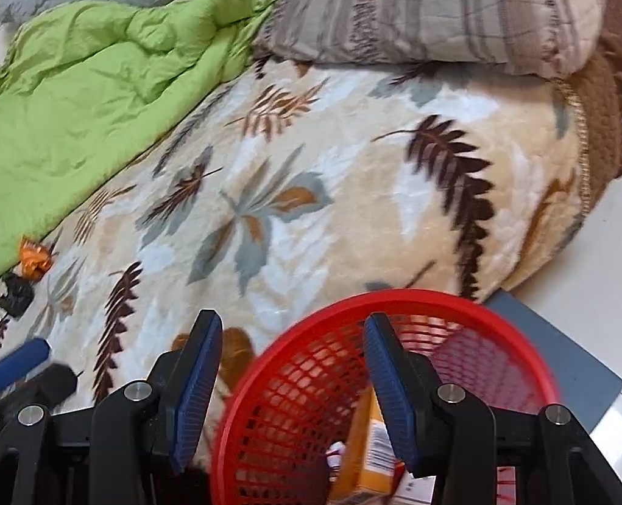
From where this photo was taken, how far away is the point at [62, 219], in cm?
63.5 centimetres
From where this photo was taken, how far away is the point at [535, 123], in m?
0.285 metres
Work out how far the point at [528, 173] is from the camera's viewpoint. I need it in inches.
11.2 inches
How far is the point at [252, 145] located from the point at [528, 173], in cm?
30.5 centimetres
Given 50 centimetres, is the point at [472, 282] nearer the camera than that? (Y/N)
Y
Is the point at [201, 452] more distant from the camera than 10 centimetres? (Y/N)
Y
